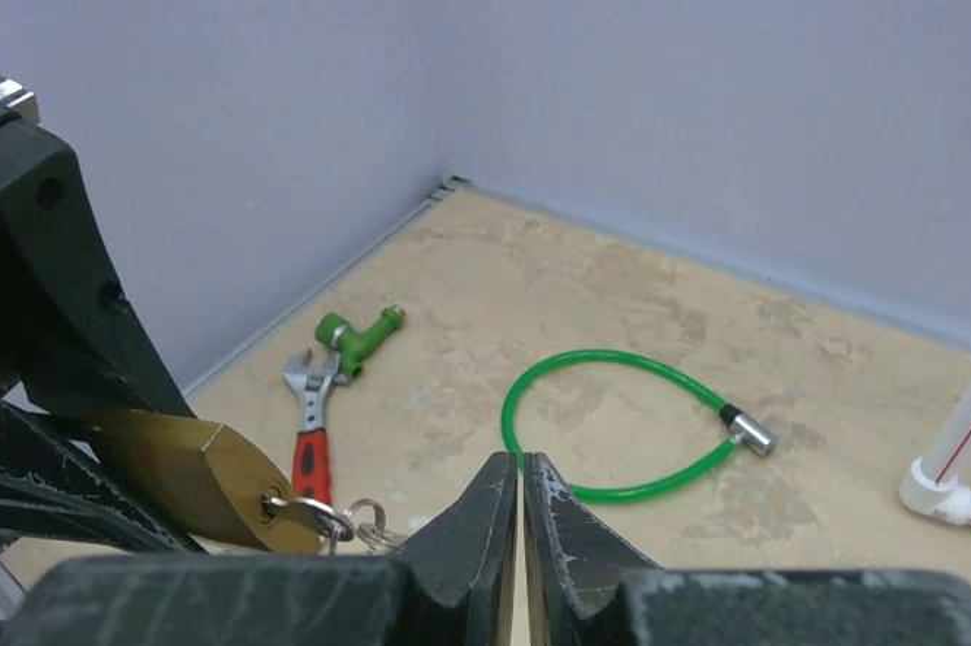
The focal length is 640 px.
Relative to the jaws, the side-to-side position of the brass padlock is 8 cm left.
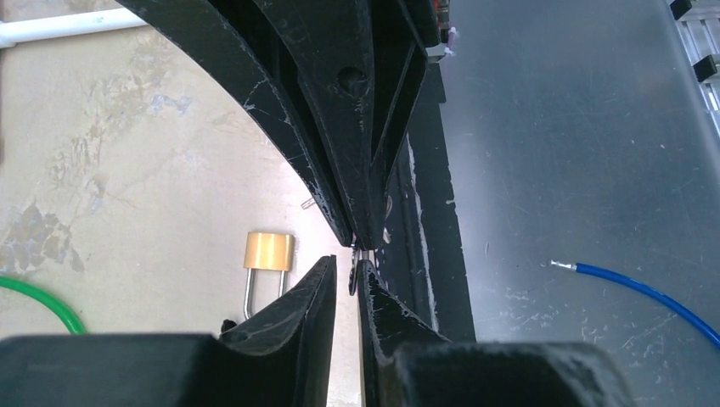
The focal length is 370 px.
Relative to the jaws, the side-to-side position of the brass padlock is 11 cm left.
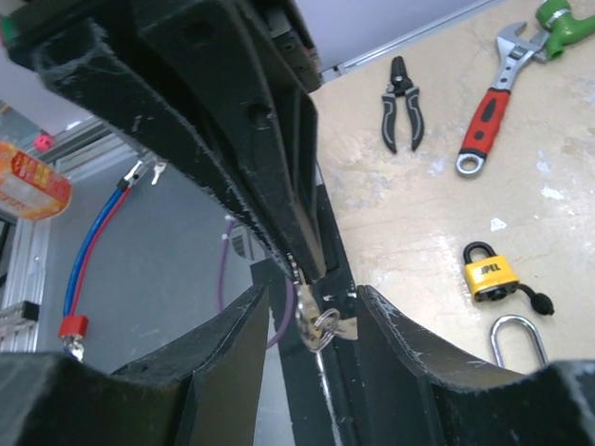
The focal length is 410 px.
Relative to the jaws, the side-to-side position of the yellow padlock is 18 cm right.
